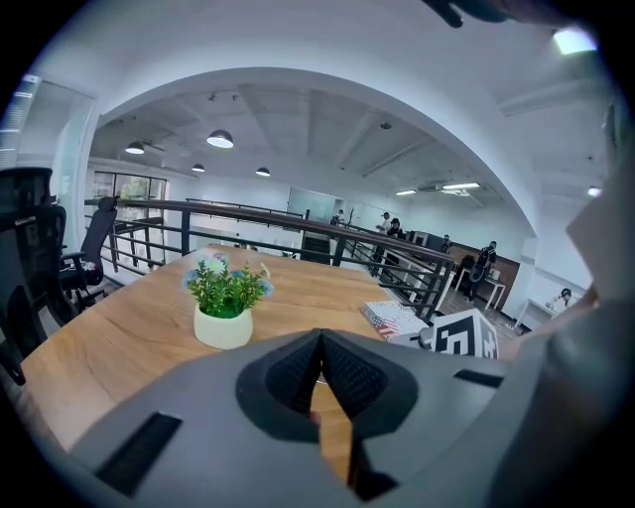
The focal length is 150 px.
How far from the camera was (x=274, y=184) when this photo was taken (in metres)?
5.175

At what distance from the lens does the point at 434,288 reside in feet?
4.489

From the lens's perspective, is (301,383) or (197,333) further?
(197,333)

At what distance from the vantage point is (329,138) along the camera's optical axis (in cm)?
364.5

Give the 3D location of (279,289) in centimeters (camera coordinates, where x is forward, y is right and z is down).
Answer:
(53.0, -13.7, 13.1)

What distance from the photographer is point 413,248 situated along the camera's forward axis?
113.1 centimetres

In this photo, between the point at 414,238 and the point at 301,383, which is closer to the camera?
the point at 301,383

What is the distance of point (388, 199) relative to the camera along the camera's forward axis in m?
5.351

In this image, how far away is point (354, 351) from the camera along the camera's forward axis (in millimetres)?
67

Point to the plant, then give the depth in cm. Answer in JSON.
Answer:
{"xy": [224, 308], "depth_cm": 25.8}

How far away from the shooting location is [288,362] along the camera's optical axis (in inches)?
2.63

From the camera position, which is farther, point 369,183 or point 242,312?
point 369,183

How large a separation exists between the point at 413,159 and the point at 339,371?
16.181ft

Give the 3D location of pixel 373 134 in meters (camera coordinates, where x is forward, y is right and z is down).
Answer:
(3.002, 1.415, -2.970)

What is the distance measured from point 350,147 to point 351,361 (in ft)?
16.210

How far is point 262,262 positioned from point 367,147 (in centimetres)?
453.7

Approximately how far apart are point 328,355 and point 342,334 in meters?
0.017

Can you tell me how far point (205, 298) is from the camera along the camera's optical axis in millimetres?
235
